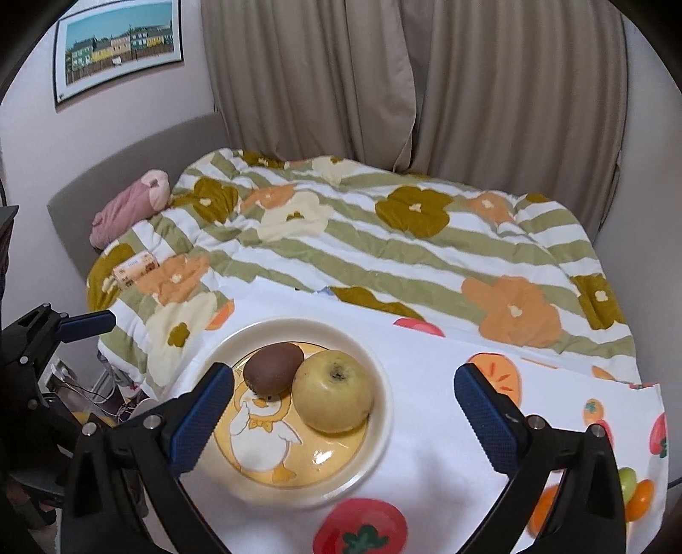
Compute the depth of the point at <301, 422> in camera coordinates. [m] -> 0.225
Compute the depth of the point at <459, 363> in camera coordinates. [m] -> 0.266
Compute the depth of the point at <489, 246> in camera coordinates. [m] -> 0.643
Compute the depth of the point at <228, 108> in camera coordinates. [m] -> 1.142
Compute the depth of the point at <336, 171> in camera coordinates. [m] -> 1.076
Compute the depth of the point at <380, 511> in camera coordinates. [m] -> 0.165
